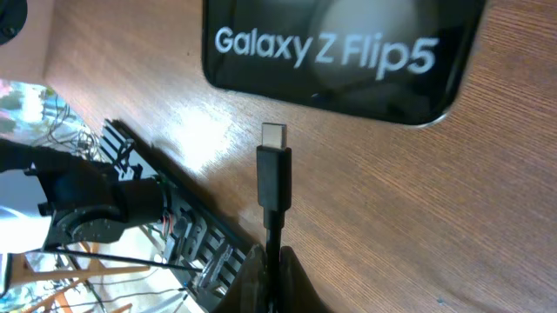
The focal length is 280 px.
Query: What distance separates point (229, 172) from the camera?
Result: About 36.0 cm.
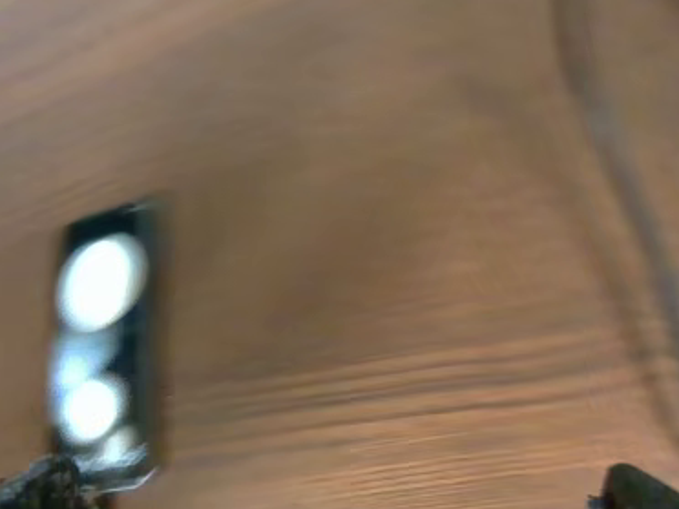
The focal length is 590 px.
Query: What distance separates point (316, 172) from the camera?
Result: About 32.8 cm.
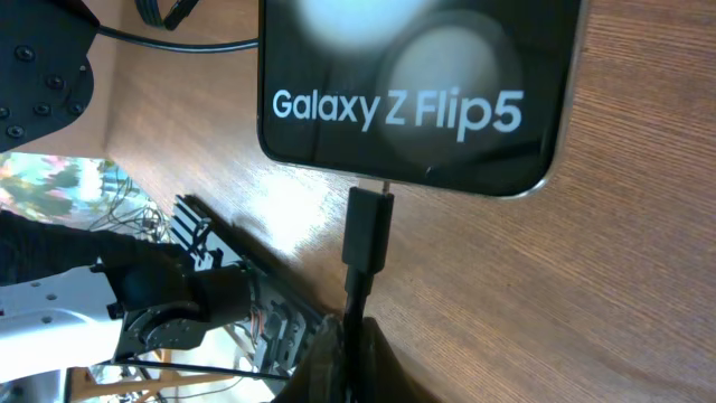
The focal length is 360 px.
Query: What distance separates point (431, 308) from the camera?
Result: About 30.1 cm.
